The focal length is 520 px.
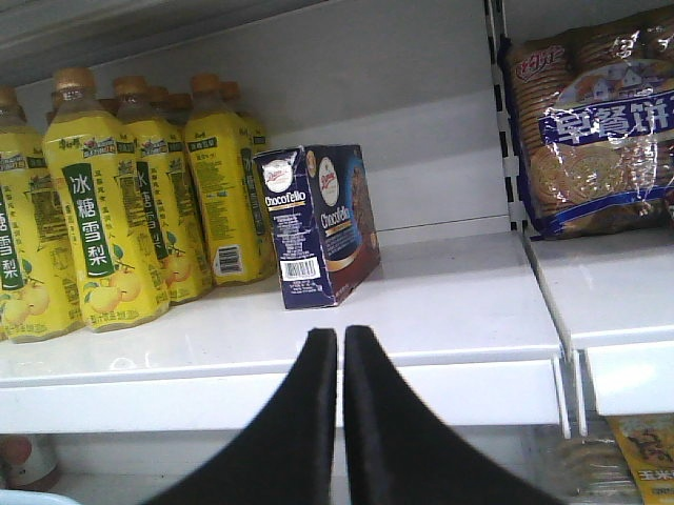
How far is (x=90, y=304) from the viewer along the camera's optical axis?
42.8 centimetres

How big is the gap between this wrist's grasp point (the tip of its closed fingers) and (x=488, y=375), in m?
0.152

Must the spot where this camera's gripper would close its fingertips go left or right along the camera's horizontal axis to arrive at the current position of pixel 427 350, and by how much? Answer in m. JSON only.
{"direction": "right", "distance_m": 0.047}

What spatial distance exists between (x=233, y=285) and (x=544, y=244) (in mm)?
304

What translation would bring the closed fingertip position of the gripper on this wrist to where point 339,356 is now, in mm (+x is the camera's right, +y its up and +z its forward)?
(1, -29, 134)

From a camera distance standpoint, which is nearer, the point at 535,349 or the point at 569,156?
the point at 535,349

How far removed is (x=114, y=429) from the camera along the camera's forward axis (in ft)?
1.037

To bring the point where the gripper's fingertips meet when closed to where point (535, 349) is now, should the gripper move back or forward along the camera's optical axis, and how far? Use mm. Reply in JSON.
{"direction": "forward", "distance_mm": 130}

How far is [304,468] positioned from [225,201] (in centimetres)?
47.5

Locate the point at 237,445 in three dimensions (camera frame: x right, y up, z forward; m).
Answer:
(-0.013, -0.028, 0.071)

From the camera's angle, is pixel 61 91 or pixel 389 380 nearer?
pixel 389 380

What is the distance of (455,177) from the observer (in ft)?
1.904

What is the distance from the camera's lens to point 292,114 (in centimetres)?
61.5

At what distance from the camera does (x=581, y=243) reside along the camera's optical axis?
17.43 inches

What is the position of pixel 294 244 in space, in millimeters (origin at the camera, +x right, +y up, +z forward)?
(-31, -6, 376)

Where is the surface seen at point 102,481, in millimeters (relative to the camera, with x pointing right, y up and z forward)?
(-349, -367, 779)

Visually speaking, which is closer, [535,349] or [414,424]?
[414,424]

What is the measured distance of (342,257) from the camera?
41.3 cm

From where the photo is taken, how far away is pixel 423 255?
52.5 cm

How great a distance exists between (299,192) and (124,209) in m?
0.159

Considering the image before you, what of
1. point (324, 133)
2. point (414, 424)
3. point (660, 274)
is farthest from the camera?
point (324, 133)

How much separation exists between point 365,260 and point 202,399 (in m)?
0.214

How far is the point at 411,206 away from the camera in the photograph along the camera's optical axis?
600 mm

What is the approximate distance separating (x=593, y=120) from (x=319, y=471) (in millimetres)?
461

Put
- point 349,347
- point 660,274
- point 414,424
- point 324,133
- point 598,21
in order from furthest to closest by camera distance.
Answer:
point 324,133 → point 598,21 → point 660,274 → point 349,347 → point 414,424

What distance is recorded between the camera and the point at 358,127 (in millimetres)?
597

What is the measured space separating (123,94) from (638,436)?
58.6 cm
